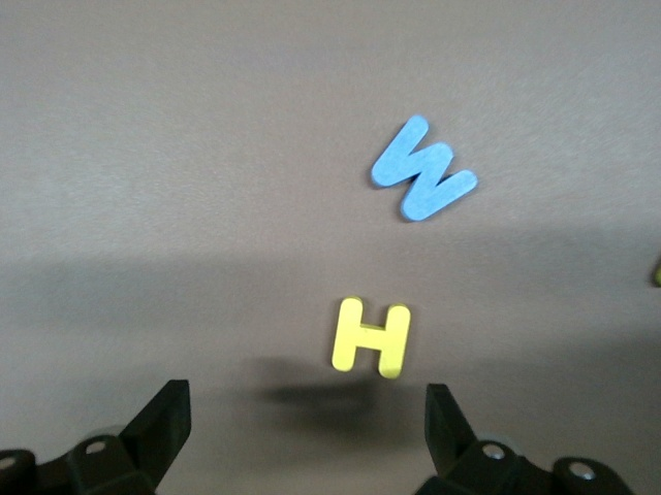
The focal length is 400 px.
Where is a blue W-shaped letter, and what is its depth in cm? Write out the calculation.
Pixel: (422, 169)
Edge pixels: (392, 143), (448, 205)
Apparent size = √((448 - 392)² + (205 - 143)²) = 84 px
True size ≈ 3.4 cm
Distance = focal length × true size / apparent size = 400 × 3.4 / 84 = 16.2 cm
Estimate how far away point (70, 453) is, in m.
0.102
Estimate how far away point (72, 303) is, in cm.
18.1
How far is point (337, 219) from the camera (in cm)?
17.4
